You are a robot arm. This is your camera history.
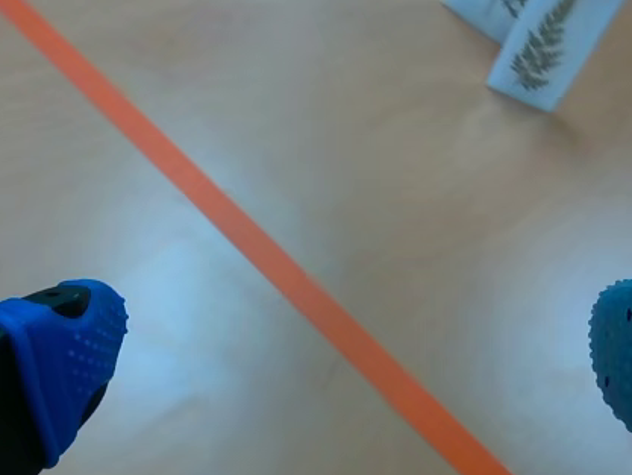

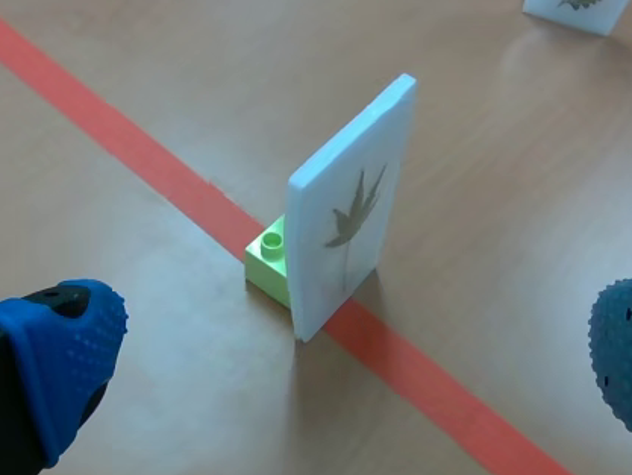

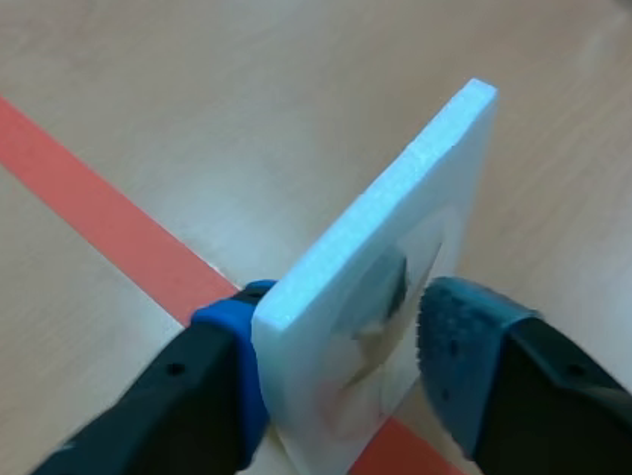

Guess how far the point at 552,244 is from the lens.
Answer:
19.2 cm
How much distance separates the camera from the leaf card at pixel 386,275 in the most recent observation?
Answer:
10.0 cm
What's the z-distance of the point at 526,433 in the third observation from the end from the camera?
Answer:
29.1 cm
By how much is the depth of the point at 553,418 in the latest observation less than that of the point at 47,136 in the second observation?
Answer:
17.3 cm
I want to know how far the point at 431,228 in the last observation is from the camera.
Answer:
11.0 cm
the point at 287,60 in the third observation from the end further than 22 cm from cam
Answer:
yes
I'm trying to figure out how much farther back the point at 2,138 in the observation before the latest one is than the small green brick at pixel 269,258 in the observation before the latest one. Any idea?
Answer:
4.3 cm
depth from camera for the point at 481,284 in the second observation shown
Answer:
24.8 cm
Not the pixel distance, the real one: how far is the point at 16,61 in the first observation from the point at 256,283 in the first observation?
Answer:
21.6 cm
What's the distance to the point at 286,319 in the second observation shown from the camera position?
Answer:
22.6 cm
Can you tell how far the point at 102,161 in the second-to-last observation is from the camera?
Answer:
26.2 cm
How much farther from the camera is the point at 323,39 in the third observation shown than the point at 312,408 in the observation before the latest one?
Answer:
4.9 cm
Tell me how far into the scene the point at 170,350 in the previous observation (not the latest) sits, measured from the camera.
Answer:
21.3 cm
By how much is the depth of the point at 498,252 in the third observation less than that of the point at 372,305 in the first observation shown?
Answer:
13.1 cm
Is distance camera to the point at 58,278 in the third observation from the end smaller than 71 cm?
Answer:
yes
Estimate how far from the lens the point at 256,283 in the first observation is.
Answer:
31.4 cm
